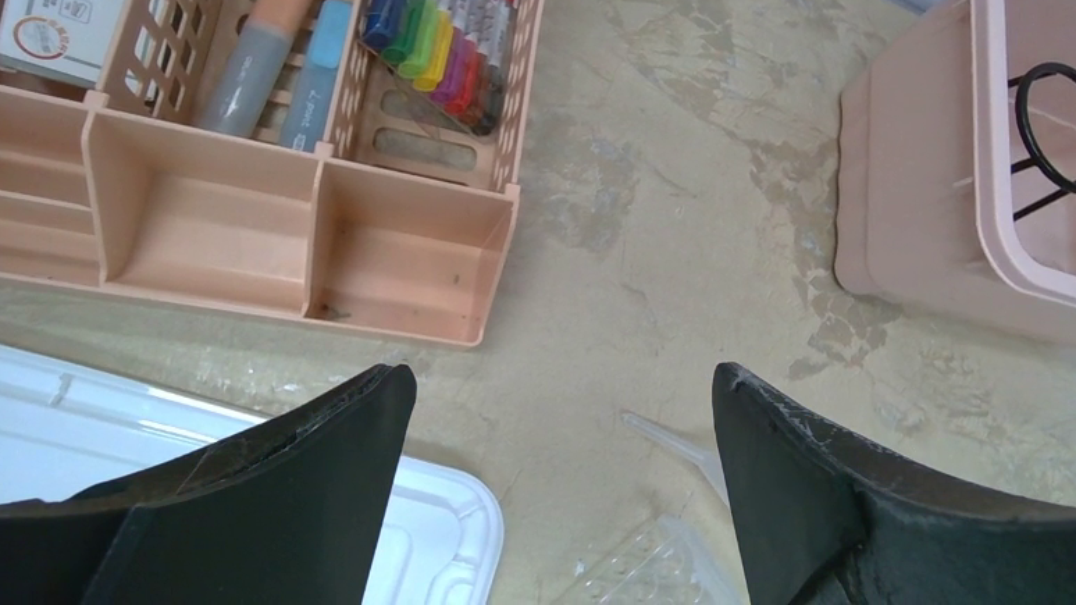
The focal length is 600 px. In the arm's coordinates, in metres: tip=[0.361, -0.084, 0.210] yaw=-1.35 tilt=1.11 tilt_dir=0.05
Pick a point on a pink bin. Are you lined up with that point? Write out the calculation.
Pink bin: at (1058, 274)
Spot straight below the gripper: (459, 406)
Gap right in the image: about 0.268 m
Gap up in the image: about 0.061 m
Image right, in the arm's axes = (cos(yaw), sin(yaw)) = (cos(-1.35), sin(-1.35)) = (0.219, -0.976)
Image up, in the arm's axes = (-sin(yaw), cos(yaw)) = (0.976, 0.219)
Move = gap right * image right + gap up * image up = 0.268 * (0.219, -0.976) + 0.061 * (0.976, 0.219) = (0.118, -0.248) m
Goal = tip + move = (0.361, -0.084) + (0.118, -0.248) = (0.479, -0.332) m
Distance to move = sqrt(0.118^2 + (-0.248)^2) = 0.275 m
Lined up (within 0.02 m)? 0.275 >= 0.02, so no
